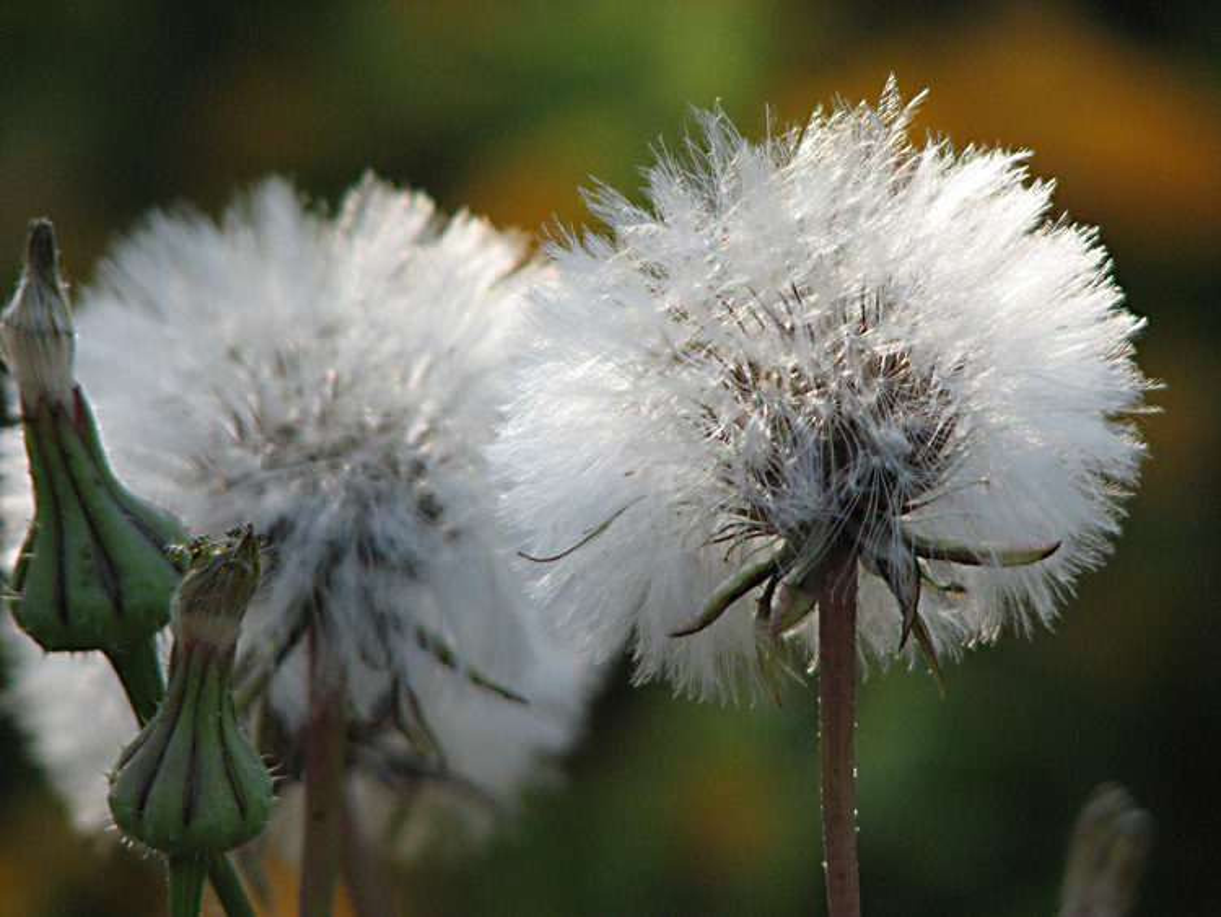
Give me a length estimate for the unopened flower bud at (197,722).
Approx. 1.4 cm.

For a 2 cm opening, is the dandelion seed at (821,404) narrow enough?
No.

